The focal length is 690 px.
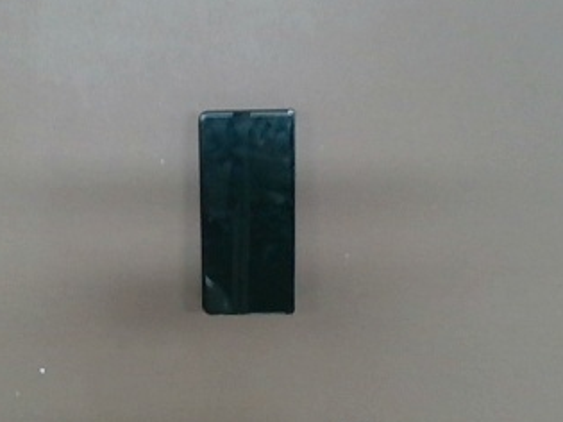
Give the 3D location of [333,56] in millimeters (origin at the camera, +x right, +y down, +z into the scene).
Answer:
(37, -115, 519)

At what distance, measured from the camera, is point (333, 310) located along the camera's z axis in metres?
0.559

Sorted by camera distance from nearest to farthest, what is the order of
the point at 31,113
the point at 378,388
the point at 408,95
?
the point at 31,113, the point at 408,95, the point at 378,388

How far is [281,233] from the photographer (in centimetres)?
53.1

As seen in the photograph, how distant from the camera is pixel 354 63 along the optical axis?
20.57 inches

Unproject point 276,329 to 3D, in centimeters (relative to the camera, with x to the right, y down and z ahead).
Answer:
(-0.6, 9.4, 55.7)

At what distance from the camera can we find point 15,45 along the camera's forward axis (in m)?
0.487

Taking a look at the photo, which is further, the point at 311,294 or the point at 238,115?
the point at 311,294

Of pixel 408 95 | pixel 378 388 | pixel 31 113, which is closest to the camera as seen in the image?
pixel 31 113

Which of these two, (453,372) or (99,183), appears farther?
(453,372)

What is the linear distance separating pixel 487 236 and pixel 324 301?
0.135 m

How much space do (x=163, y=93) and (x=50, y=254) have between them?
0.153 meters

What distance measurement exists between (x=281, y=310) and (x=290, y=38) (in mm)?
206

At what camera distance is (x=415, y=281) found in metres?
0.562

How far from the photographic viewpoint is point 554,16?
1.752 feet

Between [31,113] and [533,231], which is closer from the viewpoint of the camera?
[31,113]

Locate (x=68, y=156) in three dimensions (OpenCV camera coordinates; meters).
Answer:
(-0.161, -0.041, 0.509)

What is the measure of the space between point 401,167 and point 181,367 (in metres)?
0.233

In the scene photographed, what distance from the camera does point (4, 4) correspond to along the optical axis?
0.480 m

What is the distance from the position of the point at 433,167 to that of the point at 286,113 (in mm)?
121

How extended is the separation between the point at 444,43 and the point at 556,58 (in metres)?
0.085

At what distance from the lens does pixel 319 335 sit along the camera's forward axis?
1.843 ft

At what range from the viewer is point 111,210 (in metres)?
0.521
